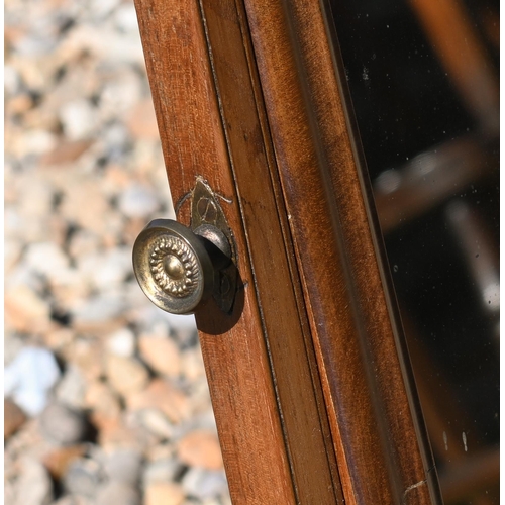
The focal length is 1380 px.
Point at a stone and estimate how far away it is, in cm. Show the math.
Location: (31, 379)
Opposite edges: (23, 410), (39, 347)
Span in pixels = sqrt((39 - 23)**2 + (410 - 347)**2) = 65 px
Actual span ~ 4.0 cm
Depth = focal length * actual span / span in pixels = 1380 * 4.0 / 65 = 84.9 cm
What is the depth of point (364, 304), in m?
0.342
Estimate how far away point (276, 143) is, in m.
0.328
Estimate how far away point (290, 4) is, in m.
0.331
